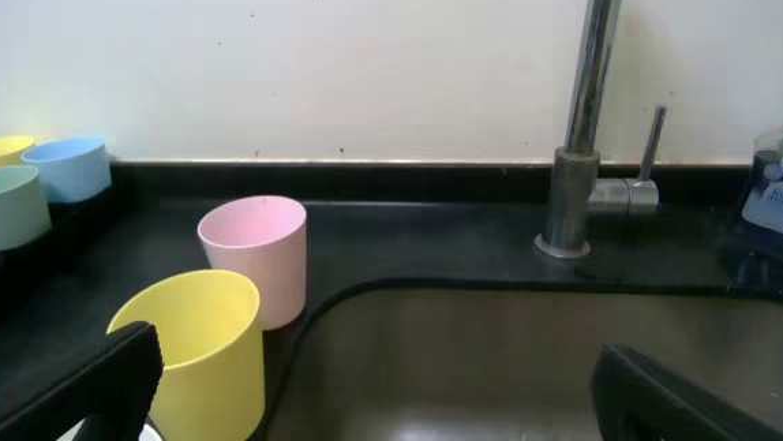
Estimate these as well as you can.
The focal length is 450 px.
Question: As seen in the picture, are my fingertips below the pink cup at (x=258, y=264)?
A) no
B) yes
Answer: B) yes

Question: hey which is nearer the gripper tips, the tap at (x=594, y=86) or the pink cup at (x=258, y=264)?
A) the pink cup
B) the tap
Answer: A) the pink cup

